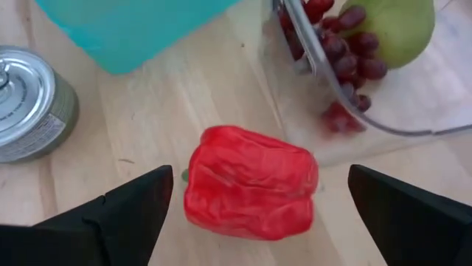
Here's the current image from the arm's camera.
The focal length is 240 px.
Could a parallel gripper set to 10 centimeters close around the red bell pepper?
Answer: Yes
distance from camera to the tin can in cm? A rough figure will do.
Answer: About 17 centimeters
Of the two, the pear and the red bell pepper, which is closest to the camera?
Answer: The red bell pepper
